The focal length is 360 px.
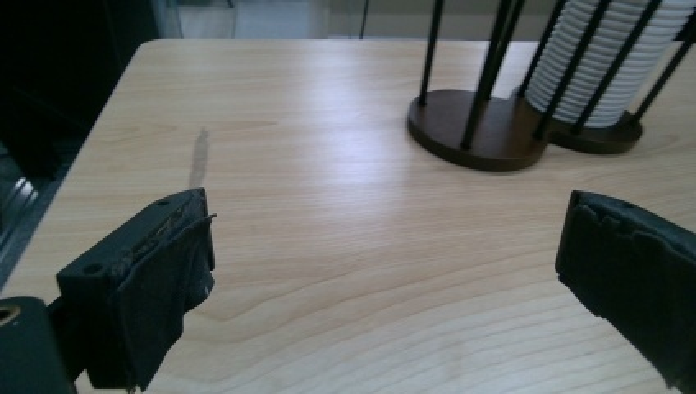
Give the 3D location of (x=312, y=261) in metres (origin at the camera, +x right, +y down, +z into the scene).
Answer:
(-0.018, 0.032, 0.177)

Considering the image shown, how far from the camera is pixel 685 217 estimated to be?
226 mm

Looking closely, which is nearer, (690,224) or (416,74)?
(690,224)

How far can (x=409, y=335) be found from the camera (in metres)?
0.151

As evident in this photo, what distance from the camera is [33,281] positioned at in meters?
0.156

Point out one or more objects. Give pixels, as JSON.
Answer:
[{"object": "holder", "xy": [480, 130]}]

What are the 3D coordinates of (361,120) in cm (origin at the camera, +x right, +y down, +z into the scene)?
(1.1, -6.2, 28.9)

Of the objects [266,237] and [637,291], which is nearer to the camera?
[637,291]

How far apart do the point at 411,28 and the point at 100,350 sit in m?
1.675

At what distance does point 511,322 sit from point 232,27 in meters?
2.794

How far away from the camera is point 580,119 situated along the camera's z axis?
0.269 metres

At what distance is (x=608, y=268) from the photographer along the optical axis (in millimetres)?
77

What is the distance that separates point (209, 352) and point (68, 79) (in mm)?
1334

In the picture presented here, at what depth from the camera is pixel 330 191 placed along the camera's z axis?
21.8cm

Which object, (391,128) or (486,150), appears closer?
(486,150)

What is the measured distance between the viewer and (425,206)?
0.216m

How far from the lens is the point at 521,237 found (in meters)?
0.201

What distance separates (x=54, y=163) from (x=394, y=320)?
1492mm
